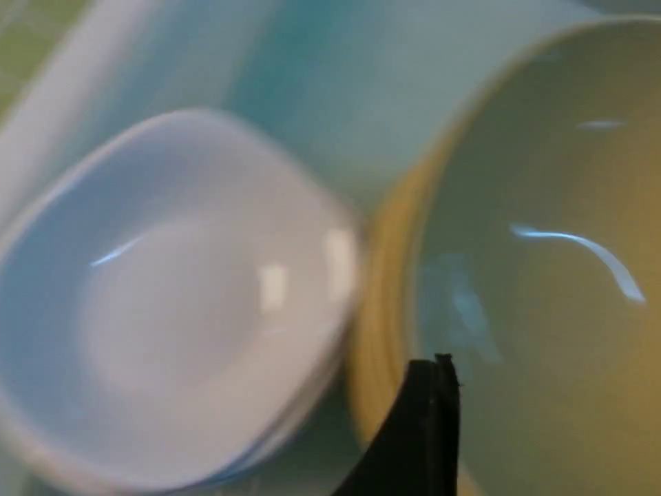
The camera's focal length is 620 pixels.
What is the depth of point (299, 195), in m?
0.274
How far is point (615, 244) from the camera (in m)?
0.320
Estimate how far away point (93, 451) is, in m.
0.220
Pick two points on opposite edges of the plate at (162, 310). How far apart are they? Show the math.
True size: about 12.8 cm
Edges: (45, 193), (288, 437)
Apparent size = sqrt((288 - 45)^2 + (437 - 193)^2) = 344 px
